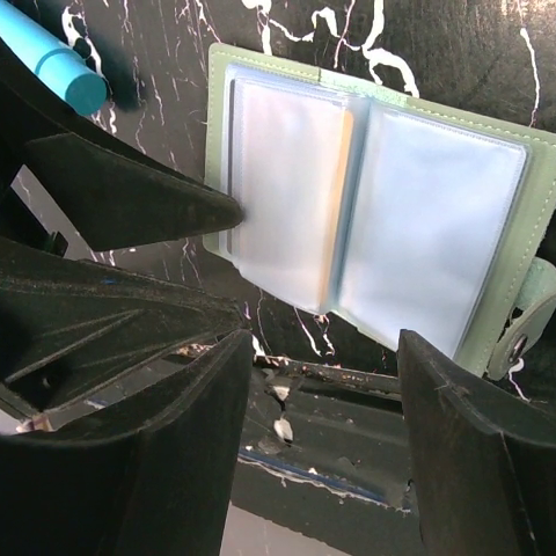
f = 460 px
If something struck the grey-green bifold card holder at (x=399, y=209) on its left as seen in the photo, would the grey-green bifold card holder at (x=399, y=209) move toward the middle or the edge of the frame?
the edge
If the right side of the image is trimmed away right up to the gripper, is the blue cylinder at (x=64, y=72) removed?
no
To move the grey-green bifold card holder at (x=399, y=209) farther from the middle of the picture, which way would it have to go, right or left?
right
